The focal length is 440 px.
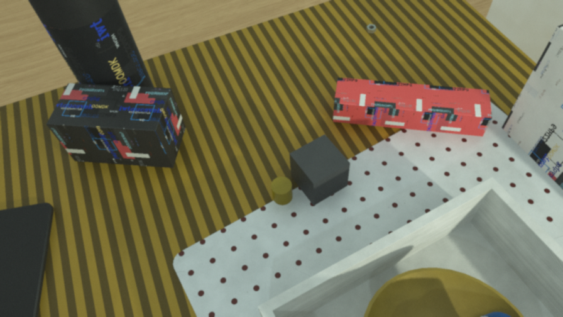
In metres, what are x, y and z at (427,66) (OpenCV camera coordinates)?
(0.209, -0.131, 0.637)

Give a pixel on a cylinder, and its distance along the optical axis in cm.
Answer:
[281,190], 50.3 cm

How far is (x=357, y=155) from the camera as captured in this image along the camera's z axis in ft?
1.82

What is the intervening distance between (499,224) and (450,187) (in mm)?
85

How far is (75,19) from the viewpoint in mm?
480

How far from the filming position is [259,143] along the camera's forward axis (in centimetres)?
57.8

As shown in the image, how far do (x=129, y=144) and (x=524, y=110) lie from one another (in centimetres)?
46.7

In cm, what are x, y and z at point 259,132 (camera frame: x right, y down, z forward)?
(-2.9, -3.4, 58.8)

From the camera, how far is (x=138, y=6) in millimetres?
2273

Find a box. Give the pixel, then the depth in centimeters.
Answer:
(119,124), 50.8 centimeters

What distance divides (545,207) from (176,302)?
419 mm

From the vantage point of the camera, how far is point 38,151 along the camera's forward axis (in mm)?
592

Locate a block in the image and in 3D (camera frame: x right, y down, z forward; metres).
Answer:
(319, 169), at (0.042, 0.012, 0.489)

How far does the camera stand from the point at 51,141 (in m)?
0.60

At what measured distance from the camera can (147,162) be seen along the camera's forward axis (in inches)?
22.01

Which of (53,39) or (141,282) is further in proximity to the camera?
(53,39)

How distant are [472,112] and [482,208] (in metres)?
0.13

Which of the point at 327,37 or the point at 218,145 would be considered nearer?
the point at 218,145

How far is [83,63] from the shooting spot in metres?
0.53

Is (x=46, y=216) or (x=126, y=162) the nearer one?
(x=46, y=216)
